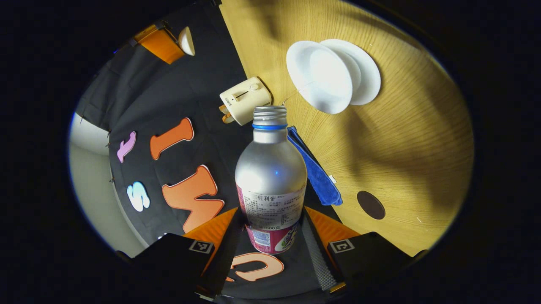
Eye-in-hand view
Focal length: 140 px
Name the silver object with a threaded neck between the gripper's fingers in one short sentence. It is a metal bottle without a cap.
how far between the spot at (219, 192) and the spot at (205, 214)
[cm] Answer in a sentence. The 3D distance between the spot at (219, 192) and the spot at (205, 214) comes to 12.4 centimeters.
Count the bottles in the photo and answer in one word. One
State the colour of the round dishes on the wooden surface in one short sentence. The dishes are white.
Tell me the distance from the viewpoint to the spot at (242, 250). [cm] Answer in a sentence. Measured from the camera, the spot at (242, 250) is 40.5 centimeters away.
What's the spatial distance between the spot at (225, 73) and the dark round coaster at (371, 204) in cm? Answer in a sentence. distance from the spot at (225, 73) to the dark round coaster at (371, 204) is roughly 75.5 centimeters
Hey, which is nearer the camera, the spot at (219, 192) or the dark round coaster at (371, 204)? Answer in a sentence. Between the dark round coaster at (371, 204) and the spot at (219, 192), the nearer to the camera turns out to be the dark round coaster at (371, 204).
